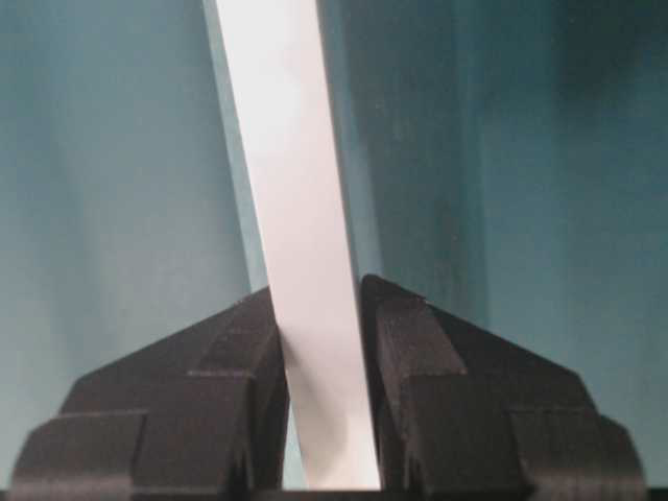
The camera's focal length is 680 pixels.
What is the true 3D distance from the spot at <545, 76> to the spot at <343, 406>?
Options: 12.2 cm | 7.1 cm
12.2 cm
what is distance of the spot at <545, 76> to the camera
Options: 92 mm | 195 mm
195 mm
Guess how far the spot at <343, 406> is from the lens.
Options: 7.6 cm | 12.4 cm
12.4 cm
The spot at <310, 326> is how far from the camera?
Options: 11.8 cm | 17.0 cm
11.8 cm
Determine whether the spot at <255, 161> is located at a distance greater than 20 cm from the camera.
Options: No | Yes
No
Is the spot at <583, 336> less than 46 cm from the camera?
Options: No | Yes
Yes
